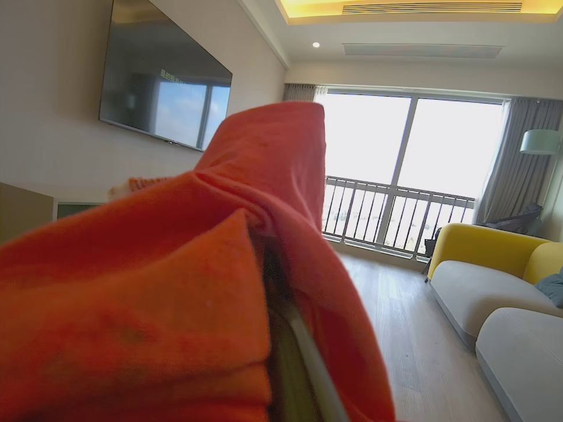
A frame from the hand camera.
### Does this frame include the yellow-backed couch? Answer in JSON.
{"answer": true}

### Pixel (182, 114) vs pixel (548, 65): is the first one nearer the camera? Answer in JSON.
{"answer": true}

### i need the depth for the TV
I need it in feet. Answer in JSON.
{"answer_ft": 5.6}

